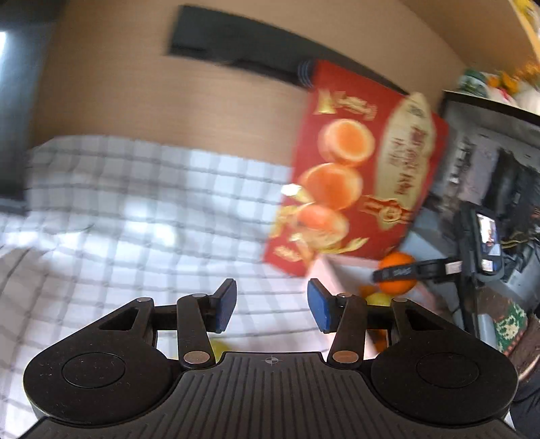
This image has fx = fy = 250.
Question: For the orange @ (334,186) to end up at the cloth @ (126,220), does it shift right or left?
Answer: left

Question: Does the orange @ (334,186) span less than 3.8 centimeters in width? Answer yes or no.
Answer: no

